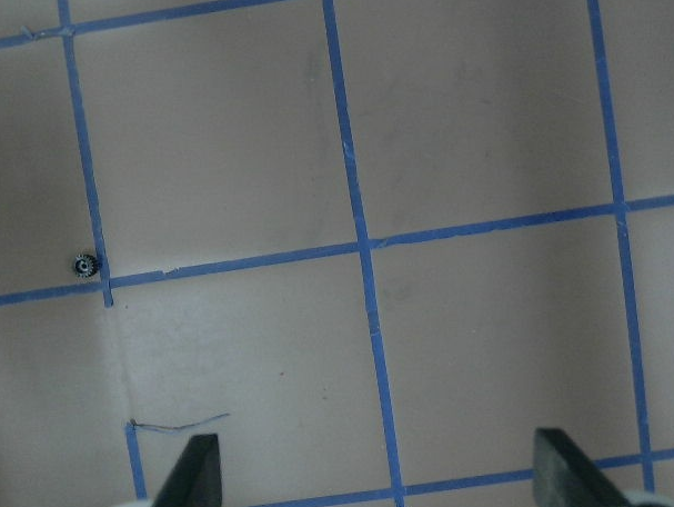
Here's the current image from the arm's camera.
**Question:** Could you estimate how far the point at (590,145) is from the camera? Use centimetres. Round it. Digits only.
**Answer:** 47

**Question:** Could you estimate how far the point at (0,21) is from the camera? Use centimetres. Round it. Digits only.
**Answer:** 48

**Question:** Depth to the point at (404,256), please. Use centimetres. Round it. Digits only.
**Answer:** 48

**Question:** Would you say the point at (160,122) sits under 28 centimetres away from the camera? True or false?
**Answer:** false

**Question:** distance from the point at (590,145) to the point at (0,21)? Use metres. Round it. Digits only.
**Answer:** 0.56

